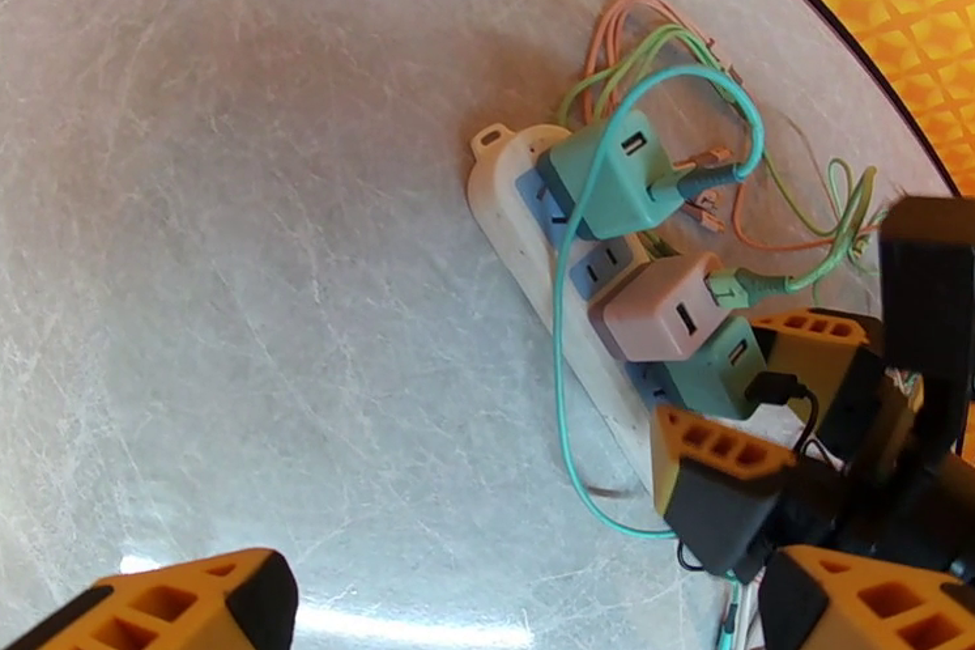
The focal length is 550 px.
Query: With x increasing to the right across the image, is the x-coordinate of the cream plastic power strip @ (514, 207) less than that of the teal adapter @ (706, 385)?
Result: Yes
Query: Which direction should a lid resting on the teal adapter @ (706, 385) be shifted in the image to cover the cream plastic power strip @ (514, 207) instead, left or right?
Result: Left
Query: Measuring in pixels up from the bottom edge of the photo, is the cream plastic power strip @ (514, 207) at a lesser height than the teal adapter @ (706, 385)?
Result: No
